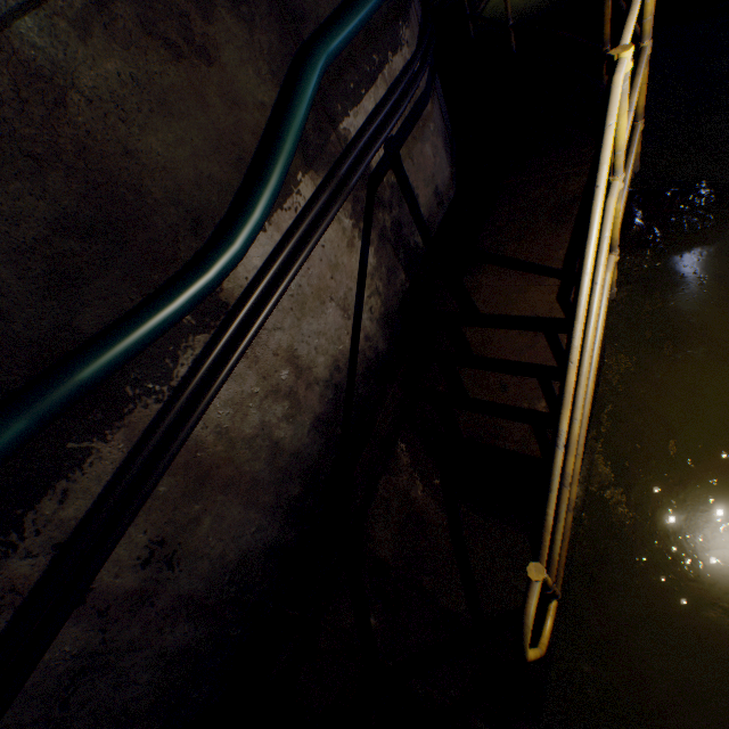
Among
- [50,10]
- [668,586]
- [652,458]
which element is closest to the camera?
[50,10]

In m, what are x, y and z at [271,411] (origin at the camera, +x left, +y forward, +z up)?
(0.53, 2.08, -0.27)

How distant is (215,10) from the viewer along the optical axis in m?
1.47

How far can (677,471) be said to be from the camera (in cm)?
239

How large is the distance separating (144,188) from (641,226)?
3737 millimetres

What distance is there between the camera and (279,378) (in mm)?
2094

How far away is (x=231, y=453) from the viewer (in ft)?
6.26

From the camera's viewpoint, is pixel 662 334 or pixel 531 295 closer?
pixel 531 295

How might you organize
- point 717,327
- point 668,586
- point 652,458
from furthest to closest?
point 717,327
point 652,458
point 668,586

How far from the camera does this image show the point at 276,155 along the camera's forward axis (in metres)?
1.69

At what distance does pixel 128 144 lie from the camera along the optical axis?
1.31 metres

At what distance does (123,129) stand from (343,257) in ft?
4.29

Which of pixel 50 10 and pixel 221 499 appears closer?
pixel 50 10

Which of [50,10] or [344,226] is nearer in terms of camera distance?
[50,10]

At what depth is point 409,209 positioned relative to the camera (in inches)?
115

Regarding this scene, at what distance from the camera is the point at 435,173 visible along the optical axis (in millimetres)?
3164

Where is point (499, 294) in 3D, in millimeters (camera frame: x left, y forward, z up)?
(-957, 2584, 497)

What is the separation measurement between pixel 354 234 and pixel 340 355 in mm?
820

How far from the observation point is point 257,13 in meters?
1.62

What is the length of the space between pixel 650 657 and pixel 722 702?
0.95 ft

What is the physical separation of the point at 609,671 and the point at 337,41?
12.1ft

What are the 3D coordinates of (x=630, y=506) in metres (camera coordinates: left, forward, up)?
(-1.75, 2.40, -0.93)

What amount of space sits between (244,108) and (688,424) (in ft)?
10.8
